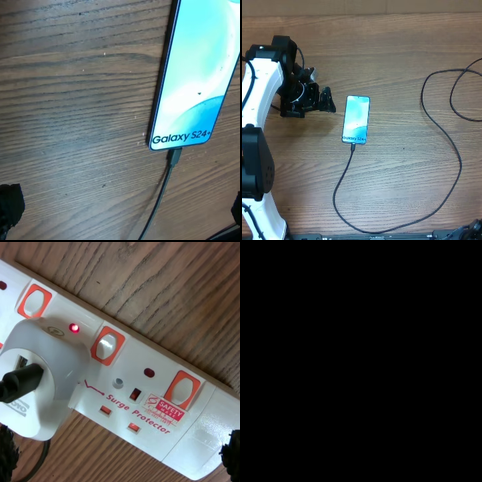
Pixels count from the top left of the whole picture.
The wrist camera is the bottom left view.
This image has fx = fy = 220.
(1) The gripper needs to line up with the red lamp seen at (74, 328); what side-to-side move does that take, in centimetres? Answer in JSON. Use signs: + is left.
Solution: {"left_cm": 3.2}
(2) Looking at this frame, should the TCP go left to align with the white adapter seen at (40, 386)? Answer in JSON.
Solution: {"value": true}
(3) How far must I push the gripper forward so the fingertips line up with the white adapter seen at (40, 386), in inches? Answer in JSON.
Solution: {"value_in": 0.8}
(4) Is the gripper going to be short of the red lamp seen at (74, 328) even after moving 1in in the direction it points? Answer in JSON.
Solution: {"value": true}
